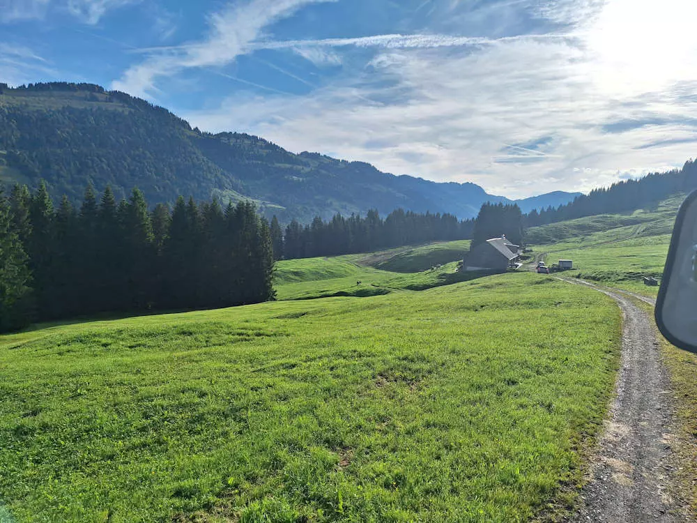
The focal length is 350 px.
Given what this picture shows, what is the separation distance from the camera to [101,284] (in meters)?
57.8

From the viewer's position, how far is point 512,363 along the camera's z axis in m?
15.2

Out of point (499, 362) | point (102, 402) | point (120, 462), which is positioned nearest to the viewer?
point (120, 462)

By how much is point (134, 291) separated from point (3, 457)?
57.1 m

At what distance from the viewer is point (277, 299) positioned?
73.4 m

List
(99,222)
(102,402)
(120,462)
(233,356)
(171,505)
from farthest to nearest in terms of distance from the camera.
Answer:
(99,222) → (233,356) → (102,402) → (120,462) → (171,505)

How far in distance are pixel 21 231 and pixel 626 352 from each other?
238ft

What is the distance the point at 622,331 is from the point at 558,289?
23331mm

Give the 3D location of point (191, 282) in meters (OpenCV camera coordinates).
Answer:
(-29.20, 3.82, 64.19)

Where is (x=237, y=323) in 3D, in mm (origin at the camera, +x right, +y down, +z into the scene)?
(-8842, 4962, 27484)

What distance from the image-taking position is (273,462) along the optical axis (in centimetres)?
886

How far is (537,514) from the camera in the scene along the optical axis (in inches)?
271

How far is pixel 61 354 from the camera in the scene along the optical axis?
21594mm

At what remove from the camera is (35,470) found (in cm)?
950

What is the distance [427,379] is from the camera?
544 inches

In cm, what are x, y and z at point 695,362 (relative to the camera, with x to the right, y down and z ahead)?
(1494, 437, 1489)

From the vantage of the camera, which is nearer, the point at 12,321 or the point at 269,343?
the point at 269,343

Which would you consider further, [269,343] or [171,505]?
[269,343]

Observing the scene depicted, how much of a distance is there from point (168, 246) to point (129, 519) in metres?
64.0

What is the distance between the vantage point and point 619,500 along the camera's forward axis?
7.17 metres

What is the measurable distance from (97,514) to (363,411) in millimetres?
7018

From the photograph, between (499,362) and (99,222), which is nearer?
(499,362)

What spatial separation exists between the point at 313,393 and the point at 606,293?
40.7m
